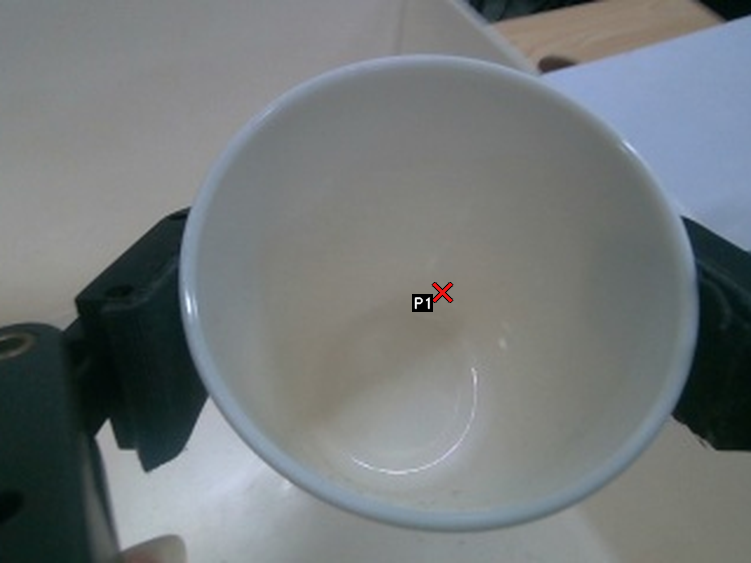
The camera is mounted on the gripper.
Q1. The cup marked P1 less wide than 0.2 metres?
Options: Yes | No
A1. Yes

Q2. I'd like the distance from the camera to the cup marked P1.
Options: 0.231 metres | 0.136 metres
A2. 0.136 metres

